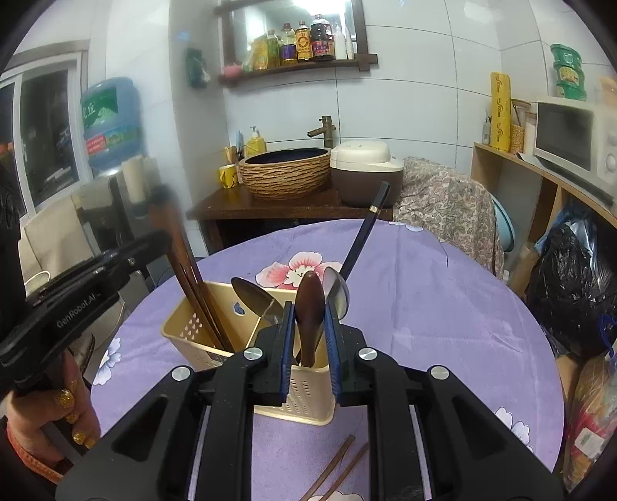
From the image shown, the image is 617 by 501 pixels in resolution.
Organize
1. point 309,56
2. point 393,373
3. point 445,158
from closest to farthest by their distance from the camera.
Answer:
1. point 393,373
2. point 309,56
3. point 445,158

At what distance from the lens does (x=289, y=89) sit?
95.5 centimetres

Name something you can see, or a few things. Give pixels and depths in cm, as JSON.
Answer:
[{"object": "dark wooden spoon", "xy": [310, 308], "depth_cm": 11.9}]

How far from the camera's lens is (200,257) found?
3.497ft

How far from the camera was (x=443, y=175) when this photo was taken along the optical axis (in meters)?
0.634

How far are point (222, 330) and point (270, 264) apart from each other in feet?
0.898

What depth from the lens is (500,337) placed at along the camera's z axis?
259 mm

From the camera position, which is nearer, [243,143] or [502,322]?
[502,322]

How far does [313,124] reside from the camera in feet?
3.386

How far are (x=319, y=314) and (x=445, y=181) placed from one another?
0.696 metres

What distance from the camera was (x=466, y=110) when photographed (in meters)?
0.814

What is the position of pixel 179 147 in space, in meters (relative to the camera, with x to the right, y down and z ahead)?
(-0.522, -0.411, 0.791)

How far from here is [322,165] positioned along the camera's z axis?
0.795 meters

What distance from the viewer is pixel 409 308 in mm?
349

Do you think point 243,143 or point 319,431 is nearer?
point 319,431

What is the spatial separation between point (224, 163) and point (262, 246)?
795 millimetres

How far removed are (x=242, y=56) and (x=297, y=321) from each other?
1.325m

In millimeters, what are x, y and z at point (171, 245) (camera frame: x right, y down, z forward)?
(-101, -2, 153)
